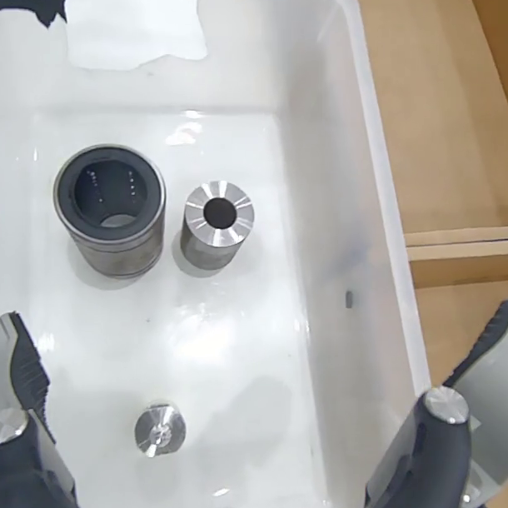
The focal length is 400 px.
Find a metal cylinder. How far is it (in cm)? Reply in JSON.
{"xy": [108, 192], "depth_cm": 22.3}
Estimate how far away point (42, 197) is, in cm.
25.1
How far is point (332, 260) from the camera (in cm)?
23.6
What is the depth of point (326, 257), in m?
0.245
